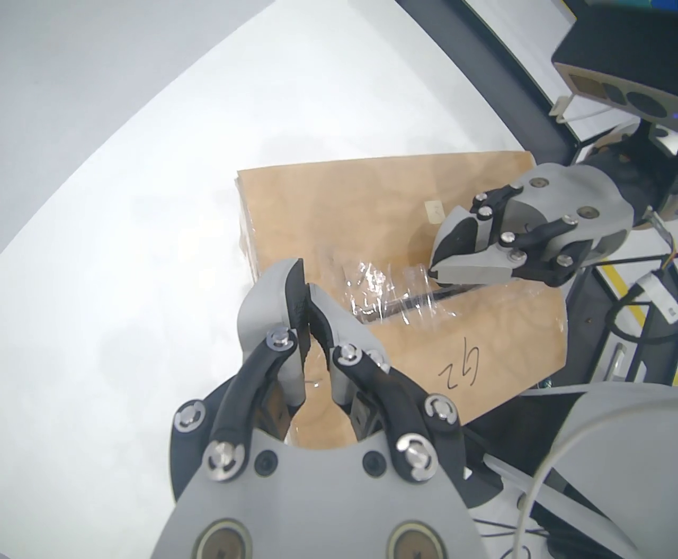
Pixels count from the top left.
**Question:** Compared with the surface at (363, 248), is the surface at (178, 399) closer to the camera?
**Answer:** No

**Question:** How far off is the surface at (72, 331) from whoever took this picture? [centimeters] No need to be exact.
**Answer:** 27

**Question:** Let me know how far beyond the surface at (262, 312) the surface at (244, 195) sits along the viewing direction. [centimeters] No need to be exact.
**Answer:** 7

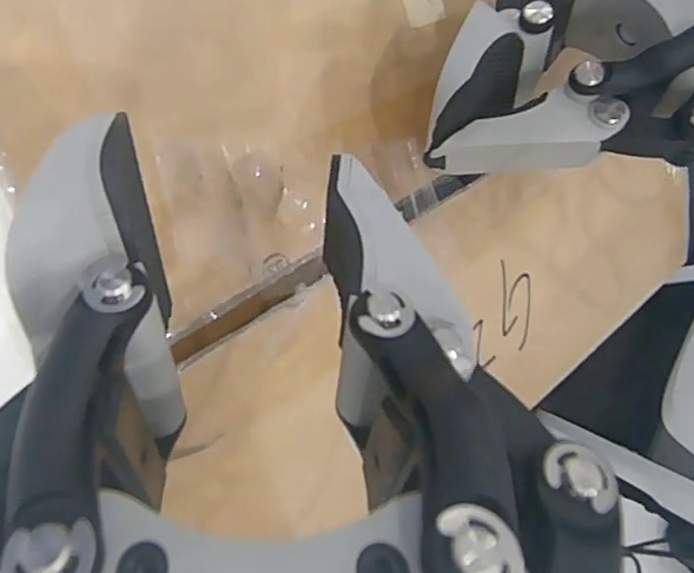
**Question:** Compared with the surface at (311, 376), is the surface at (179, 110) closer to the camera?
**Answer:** Yes

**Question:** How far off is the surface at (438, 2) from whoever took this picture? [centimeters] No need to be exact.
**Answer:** 20

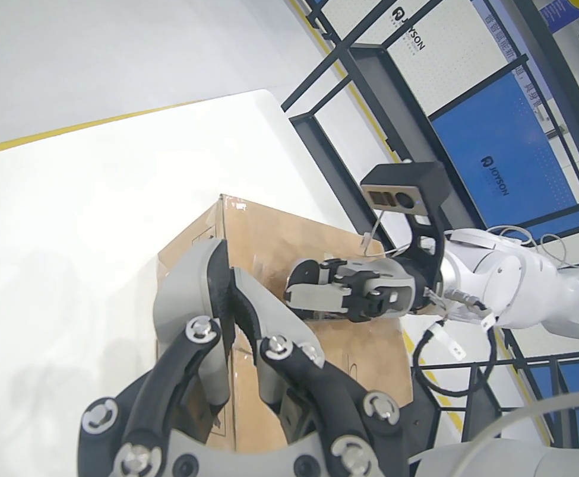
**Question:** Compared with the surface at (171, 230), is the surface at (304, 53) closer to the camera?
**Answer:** No

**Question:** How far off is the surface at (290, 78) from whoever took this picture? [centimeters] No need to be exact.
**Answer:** 224

